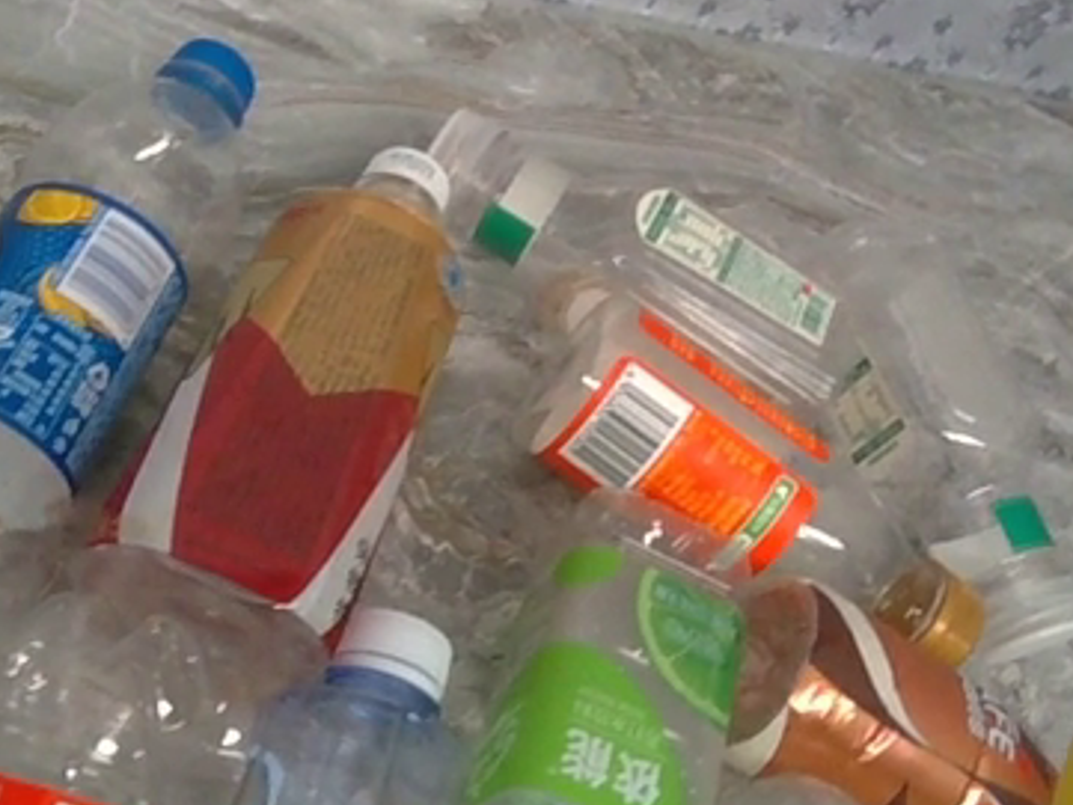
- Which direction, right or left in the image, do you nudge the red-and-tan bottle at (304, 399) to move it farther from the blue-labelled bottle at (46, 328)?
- Right.
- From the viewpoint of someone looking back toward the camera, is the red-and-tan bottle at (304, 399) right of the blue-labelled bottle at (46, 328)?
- No.
